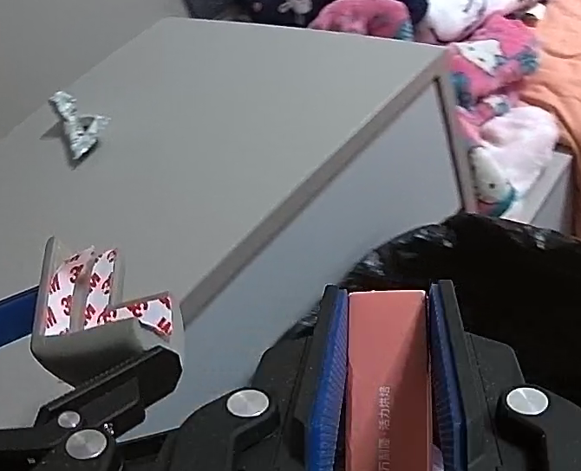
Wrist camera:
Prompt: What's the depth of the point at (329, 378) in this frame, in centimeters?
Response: 9.2

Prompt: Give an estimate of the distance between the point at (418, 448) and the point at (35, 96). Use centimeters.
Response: 71.9

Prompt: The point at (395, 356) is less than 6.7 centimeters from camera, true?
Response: No.

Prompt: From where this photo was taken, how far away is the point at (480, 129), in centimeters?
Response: 69.1

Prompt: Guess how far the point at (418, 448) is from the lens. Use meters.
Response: 0.103

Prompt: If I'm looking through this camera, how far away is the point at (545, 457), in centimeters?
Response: 6.3

